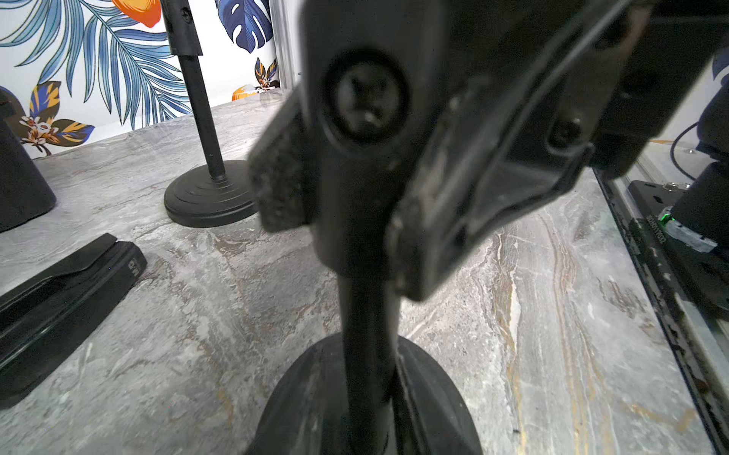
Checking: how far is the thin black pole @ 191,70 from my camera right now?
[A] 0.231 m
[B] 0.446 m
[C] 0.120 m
[A]

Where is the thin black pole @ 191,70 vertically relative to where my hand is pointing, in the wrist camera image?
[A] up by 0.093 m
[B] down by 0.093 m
[A]

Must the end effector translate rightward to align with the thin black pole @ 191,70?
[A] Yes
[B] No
[B]

